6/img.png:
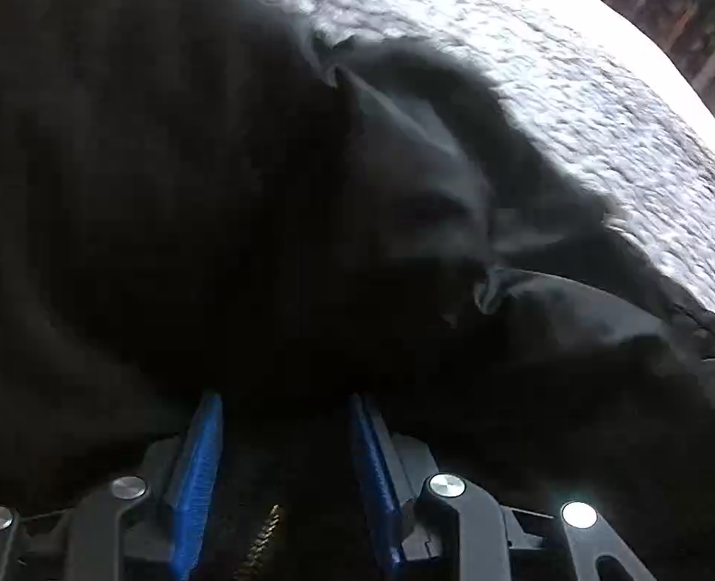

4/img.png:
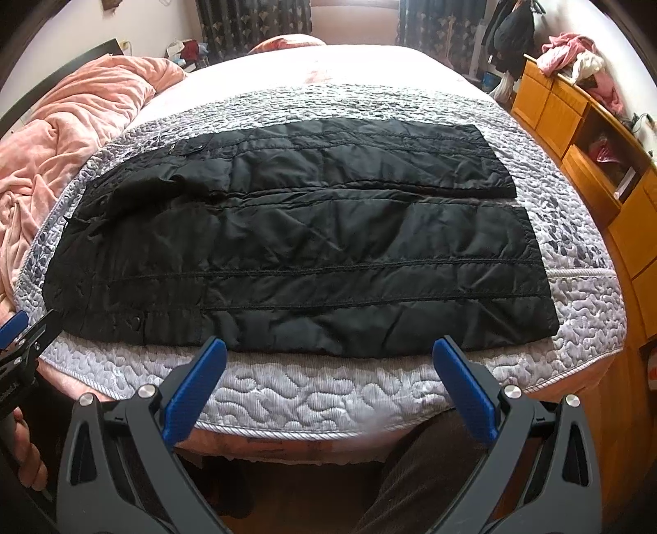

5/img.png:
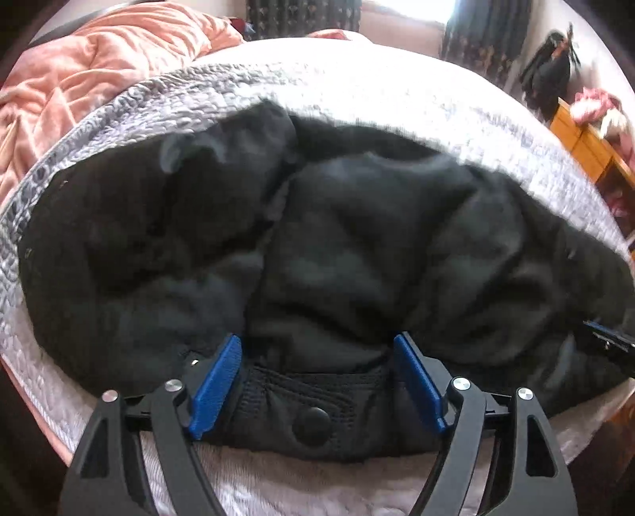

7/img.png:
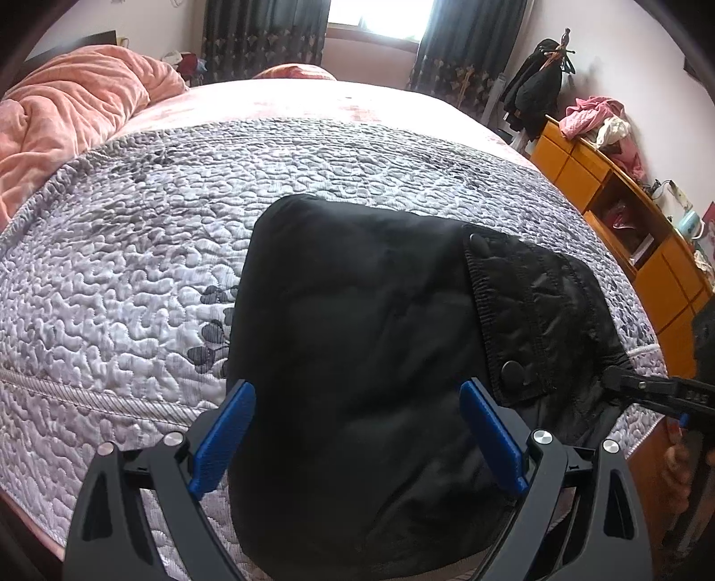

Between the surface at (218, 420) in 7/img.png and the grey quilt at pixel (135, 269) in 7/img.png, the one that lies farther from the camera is the grey quilt at pixel (135, 269) in 7/img.png.
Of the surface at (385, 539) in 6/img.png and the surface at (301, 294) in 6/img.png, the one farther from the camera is the surface at (301, 294) in 6/img.png.
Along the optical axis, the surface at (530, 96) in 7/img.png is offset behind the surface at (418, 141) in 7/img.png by 95.4 centimetres.
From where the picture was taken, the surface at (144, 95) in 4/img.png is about 73.4 centimetres away.
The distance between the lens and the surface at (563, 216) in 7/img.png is 50.8 centimetres.
